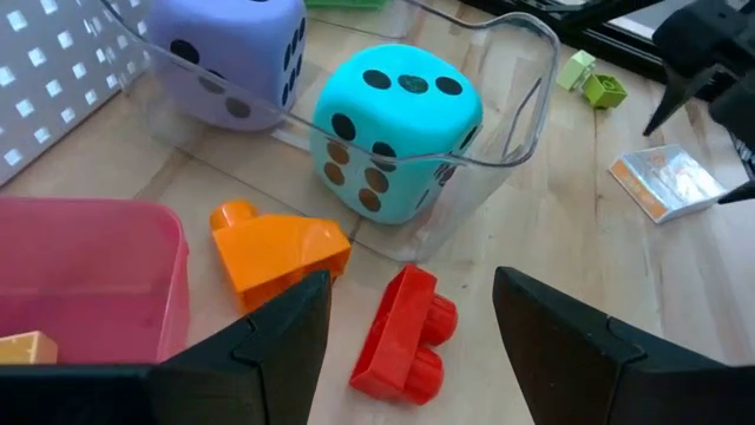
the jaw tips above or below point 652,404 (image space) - above
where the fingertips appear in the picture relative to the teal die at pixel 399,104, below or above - below
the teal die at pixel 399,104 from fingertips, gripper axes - left by 0.0 inches, up by 1.6 inches, forward by 4.5 inches
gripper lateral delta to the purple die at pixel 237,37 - left by 3.6 inches
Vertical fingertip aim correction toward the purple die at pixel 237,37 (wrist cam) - up
